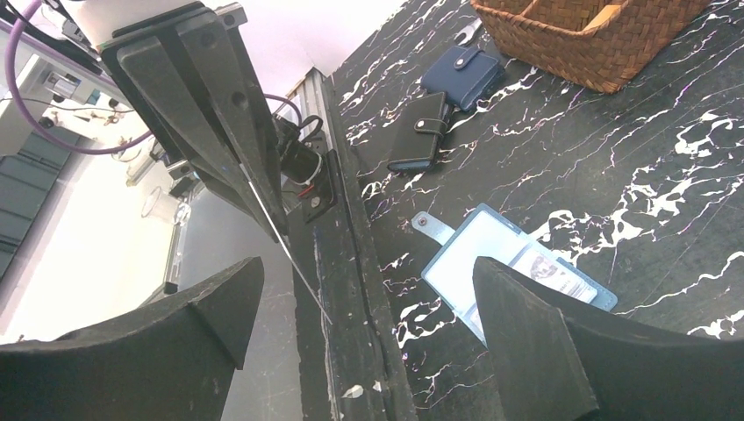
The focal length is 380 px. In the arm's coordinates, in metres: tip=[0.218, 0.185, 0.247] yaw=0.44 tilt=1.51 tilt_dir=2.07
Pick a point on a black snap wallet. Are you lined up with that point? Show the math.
Black snap wallet: pixel (419, 132)
Spot straight below the gripper: (553, 371)
Offset right in the image ~ -0.079 m
Offset up in the image ~ 0.306 m
Image right, in the arm's axes = (cos(yaw), sin(yaw)) = (cos(0.44), sin(0.44)) = (0.905, 0.426)
Image up, in the arm's axes = (-sin(yaw), cos(yaw)) = (-0.426, 0.905)
Move = offset right * image right + offset up * image up = -0.079 * (0.905, 0.426) + 0.306 * (-0.426, 0.905) = (-0.202, 0.243) m
Target = tip + move = (0.218, 0.185) + (-0.202, 0.243) = (0.016, 0.428) m
Distance to move = sqrt((-0.202)**2 + 0.243**2) = 0.316 m
Lined up (within 0.02 m)? 0.316 >= 0.02, so no
